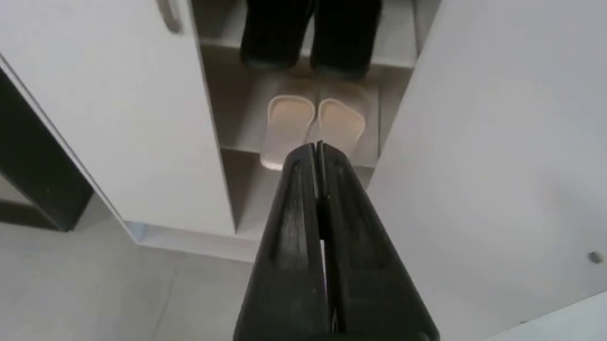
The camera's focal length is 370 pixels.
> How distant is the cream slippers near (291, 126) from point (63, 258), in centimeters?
about 77.1 cm
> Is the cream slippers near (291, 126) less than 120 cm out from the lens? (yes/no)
yes
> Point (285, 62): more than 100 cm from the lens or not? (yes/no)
no
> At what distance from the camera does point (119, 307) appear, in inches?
about 36.1 in
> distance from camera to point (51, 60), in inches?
about 17.3 in
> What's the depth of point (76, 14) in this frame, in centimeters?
about 38.7 cm
